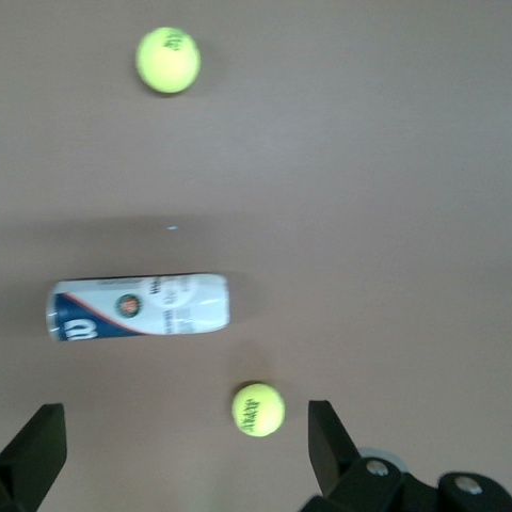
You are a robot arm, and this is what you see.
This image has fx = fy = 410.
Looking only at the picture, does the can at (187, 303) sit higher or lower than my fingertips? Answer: higher
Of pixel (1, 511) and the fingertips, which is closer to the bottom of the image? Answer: pixel (1, 511)
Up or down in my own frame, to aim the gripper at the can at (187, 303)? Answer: down
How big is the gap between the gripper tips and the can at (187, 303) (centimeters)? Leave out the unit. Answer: 33.3
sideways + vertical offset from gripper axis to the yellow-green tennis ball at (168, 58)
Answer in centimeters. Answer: 3.7 to the left and 24.3 up
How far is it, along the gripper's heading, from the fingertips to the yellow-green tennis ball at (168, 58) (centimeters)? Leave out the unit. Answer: 31.7
